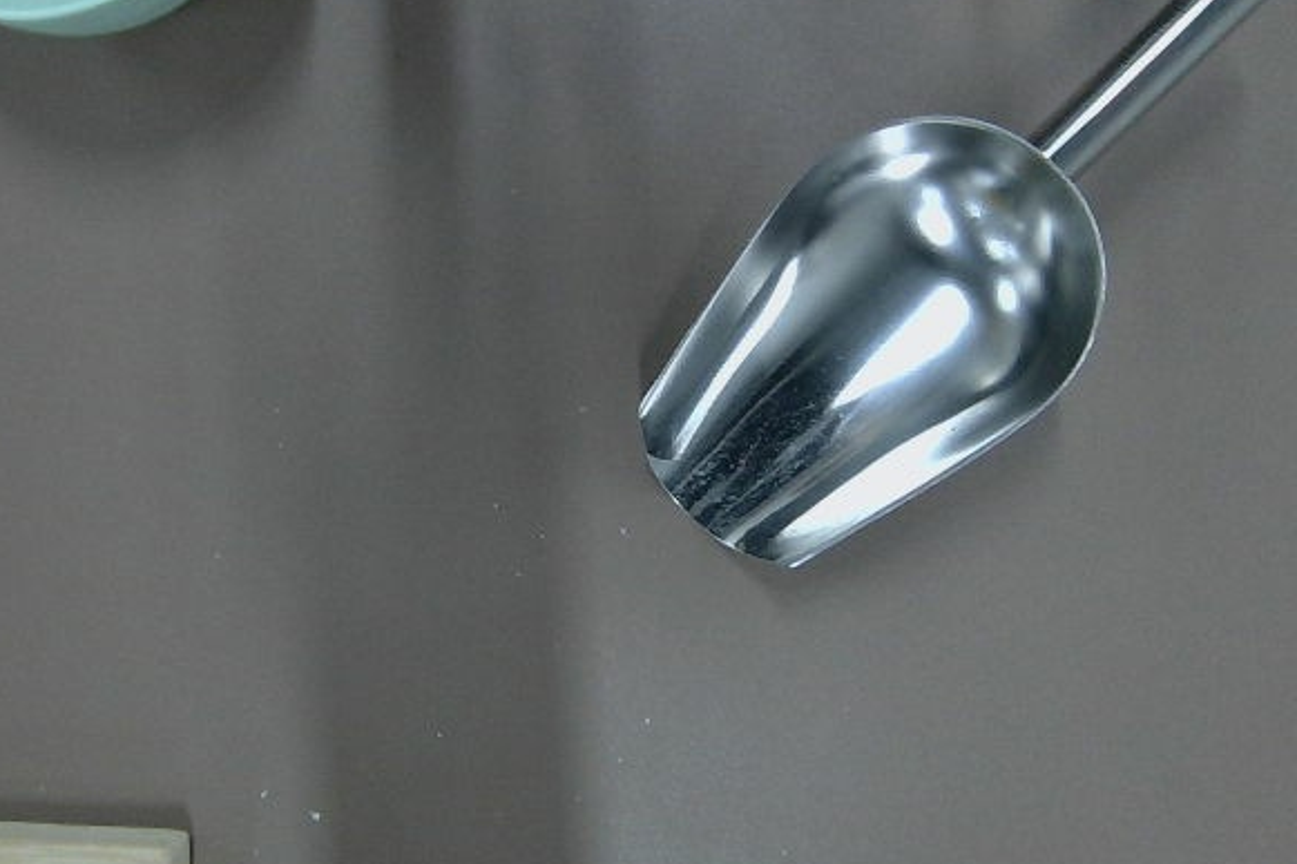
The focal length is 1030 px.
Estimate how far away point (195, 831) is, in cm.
35.5
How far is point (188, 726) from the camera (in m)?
0.356
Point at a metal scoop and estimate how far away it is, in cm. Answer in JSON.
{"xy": [907, 309], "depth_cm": 31.6}
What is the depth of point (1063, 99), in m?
0.333
